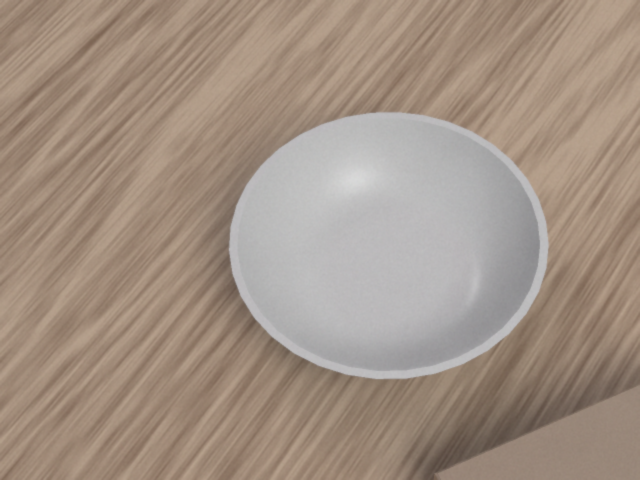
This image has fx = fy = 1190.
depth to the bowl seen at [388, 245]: 46 cm
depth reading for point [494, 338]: 41 cm
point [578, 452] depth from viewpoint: 38 cm
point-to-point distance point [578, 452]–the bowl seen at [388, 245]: 12 cm
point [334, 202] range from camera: 47 cm
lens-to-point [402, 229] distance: 47 cm
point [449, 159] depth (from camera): 47 cm
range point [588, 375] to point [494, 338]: 5 cm
